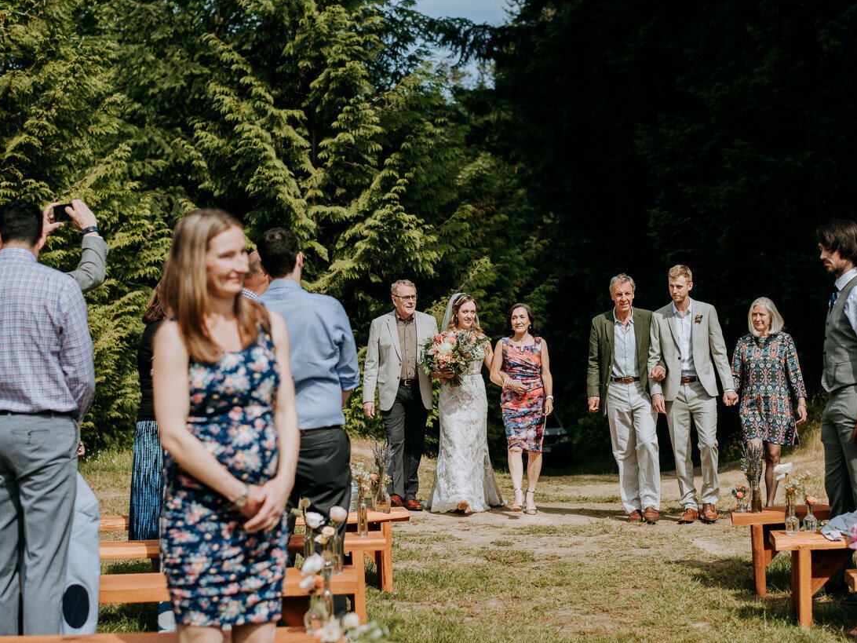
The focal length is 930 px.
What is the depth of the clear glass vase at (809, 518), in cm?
560.5
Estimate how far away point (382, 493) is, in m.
6.59
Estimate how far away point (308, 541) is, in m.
4.41
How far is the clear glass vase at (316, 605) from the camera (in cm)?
323.0
